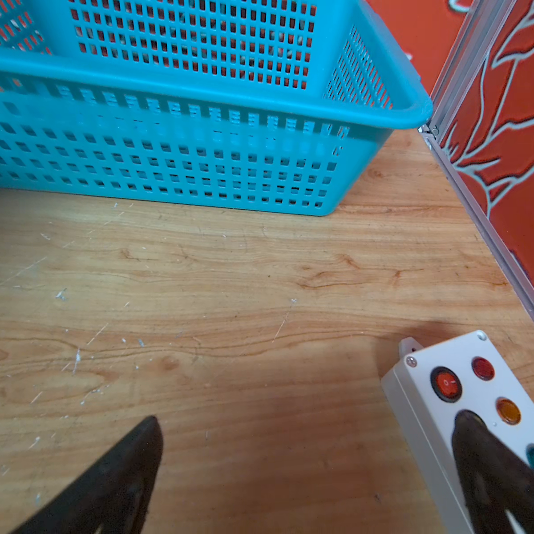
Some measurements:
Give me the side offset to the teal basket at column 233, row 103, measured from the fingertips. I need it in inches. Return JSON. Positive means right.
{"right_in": -1.6}
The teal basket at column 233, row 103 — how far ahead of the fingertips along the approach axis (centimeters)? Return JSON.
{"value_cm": 10.7}
